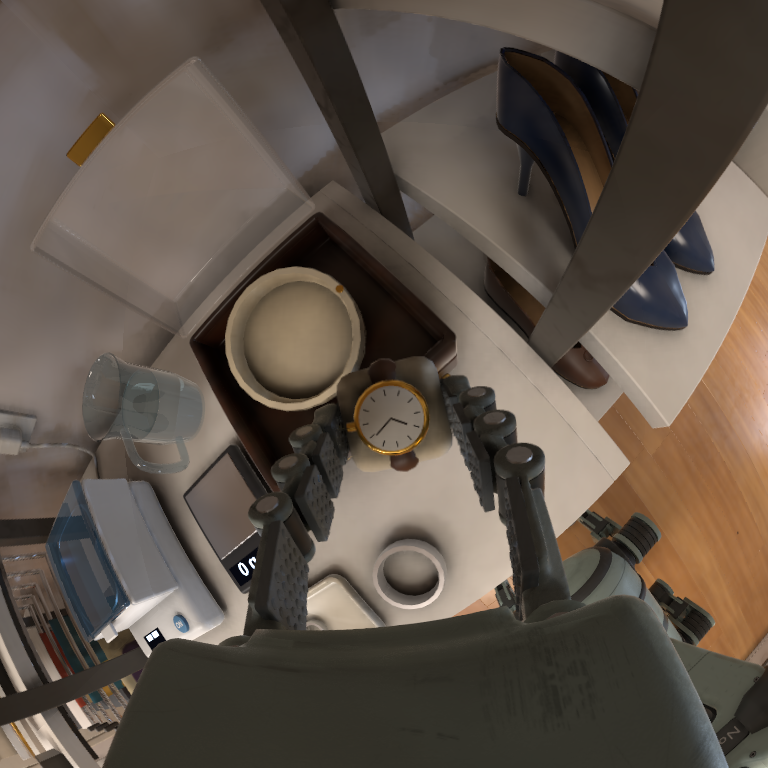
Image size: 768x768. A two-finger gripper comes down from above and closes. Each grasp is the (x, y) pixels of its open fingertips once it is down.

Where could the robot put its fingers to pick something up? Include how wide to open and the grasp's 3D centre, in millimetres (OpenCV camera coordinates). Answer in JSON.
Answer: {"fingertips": [[368, 552], [455, 587]], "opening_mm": 82, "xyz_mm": [23, 160, 255]}

